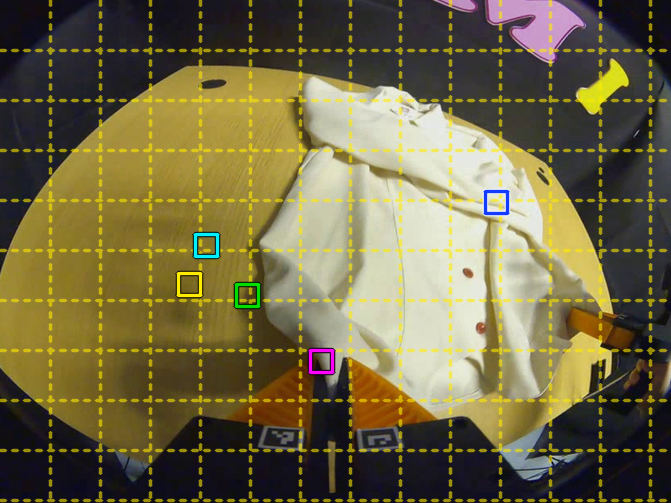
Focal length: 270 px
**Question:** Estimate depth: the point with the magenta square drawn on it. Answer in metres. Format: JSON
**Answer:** {"value_m": 0.128}

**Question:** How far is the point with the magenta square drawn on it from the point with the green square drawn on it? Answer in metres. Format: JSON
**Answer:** {"value_m": 0.088}

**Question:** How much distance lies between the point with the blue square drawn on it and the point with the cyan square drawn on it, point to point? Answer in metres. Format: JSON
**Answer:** {"value_m": 0.319}

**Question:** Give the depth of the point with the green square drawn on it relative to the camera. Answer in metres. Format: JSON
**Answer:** {"value_m": 0.187}

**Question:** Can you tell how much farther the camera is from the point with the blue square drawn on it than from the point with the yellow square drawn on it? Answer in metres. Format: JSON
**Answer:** {"value_m": 0.090}

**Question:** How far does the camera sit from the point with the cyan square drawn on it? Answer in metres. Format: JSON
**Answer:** {"value_m": 0.200}

